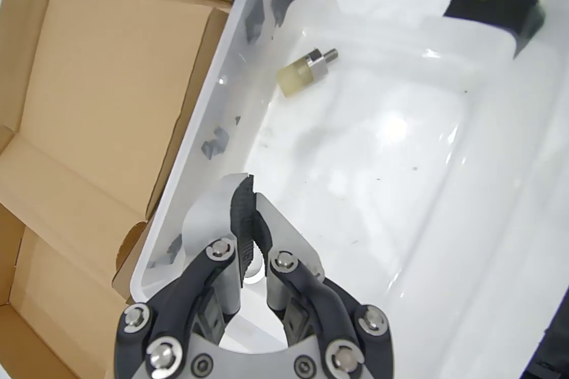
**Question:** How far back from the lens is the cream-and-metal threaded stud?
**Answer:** Approximately 22.2 centimetres.

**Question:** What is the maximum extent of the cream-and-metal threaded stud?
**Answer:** 6.2 centimetres end to end.

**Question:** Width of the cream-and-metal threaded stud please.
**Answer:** Around 2.5 centimetres across.

